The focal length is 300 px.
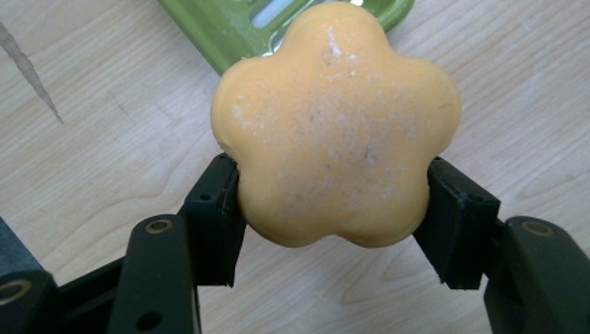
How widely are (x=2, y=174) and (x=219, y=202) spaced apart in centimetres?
19.4

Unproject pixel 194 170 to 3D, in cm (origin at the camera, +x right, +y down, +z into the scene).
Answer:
(-5.8, 0.2, 17.5)

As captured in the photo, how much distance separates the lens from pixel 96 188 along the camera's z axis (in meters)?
0.18

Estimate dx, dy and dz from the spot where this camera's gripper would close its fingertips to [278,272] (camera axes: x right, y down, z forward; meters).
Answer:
(-0.020, 0.061, 0.069)

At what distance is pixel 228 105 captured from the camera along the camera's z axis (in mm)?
76

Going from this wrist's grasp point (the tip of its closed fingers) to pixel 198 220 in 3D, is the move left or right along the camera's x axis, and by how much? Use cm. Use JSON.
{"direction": "left", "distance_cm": 3.3}

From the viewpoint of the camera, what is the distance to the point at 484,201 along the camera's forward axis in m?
0.07

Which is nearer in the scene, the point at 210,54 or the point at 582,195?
the point at 210,54

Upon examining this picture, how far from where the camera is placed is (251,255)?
7.09 inches

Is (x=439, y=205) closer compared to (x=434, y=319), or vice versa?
(x=439, y=205)

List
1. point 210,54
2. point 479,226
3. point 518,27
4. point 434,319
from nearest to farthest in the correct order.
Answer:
point 479,226, point 210,54, point 518,27, point 434,319

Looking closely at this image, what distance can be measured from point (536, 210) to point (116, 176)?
24.2 cm

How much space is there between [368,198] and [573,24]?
16.5 centimetres

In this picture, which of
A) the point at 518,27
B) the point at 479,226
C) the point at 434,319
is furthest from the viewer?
the point at 434,319

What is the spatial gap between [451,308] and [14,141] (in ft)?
0.92

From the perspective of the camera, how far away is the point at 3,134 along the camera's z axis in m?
0.18

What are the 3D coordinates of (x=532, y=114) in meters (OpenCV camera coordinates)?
(0.126, -0.028, 0.160)

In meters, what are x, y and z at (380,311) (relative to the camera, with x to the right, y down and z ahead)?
(0.051, 0.087, 0.181)

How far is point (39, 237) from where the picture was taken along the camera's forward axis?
7.37 inches

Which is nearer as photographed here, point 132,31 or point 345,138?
point 345,138

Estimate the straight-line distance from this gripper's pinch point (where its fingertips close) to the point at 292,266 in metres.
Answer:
0.09

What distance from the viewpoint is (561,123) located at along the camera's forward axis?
15.9 centimetres

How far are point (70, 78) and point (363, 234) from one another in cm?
18.6

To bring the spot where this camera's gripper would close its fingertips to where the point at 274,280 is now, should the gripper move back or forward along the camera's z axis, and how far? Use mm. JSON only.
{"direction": "forward", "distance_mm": 70}

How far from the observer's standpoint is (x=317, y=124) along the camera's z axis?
73 millimetres

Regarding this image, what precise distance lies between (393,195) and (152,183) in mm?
148

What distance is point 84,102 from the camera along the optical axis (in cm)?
17.3
